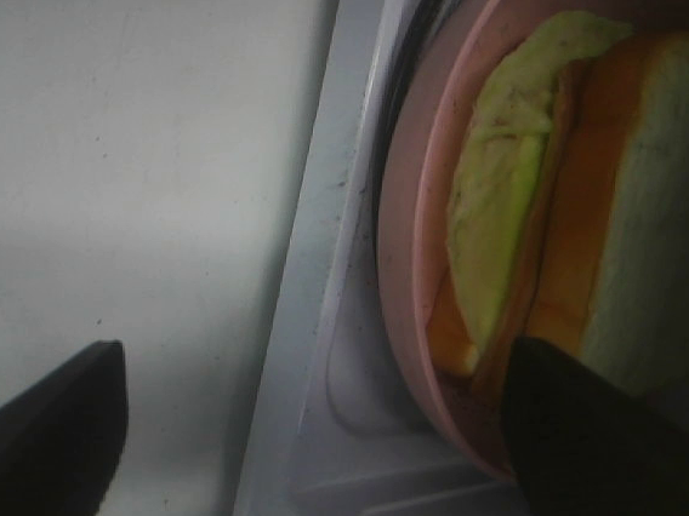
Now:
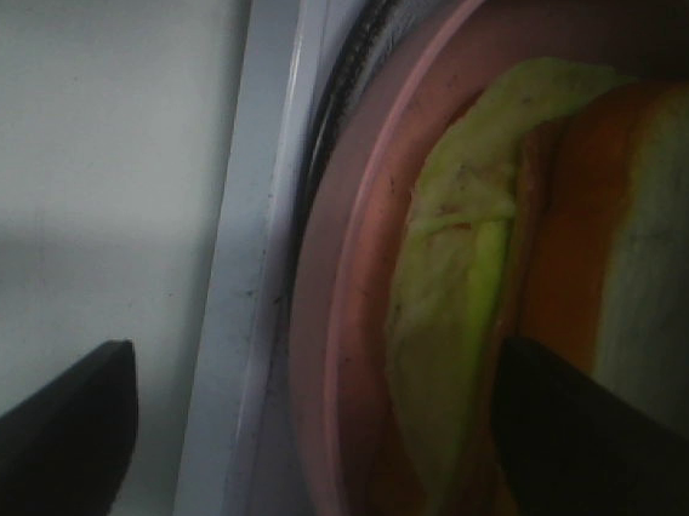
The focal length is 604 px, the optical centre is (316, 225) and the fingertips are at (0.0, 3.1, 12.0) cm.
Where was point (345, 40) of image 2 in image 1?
out of view
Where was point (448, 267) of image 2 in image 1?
[497, 167]
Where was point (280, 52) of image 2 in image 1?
out of view
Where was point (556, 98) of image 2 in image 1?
[585, 43]
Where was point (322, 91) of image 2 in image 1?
[406, 30]
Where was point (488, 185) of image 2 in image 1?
[531, 106]
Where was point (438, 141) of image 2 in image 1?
[495, 68]
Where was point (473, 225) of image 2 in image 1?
[518, 137]
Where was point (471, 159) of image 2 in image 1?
[519, 84]
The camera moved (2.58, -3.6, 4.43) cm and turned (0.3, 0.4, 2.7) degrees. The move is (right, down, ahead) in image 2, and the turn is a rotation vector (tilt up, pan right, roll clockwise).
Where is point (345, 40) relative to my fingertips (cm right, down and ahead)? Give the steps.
Match in image 1: out of view, so can't triangulate
Estimated depth: about 17.4 cm
Right of the camera = (x - centre x) * depth / focal length = (345 - 316) * 17.4 / 604 = 0.8 cm
Down from the camera = (y - centre y) * depth / focal length = (40 - 225) * 17.4 / 604 = -5.3 cm
From the fingertips = (right, down, depth) - fingertips = (0.8, -5.3, 17.4) - (0.0, 3.1, 12.0) = (0.8, -8.4, 5.4) cm
Would closing now pinch that exact spot? no
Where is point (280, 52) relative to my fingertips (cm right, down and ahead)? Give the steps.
Match in image 1: out of view, so can't triangulate
Estimated depth: about 16.7 cm
Right of the camera = (x - centre x) * depth / focal length = (280 - 316) * 16.7 / 604 = -1.0 cm
Down from the camera = (y - centre y) * depth / focal length = (52 - 225) * 16.7 / 604 = -4.8 cm
From the fingertips = (right, down, depth) - fingertips = (-1.0, -4.8, 16.7) - (0.0, 3.1, 12.0) = (-1.0, -7.9, 4.7) cm
Would closing now pinch that exact spot? no
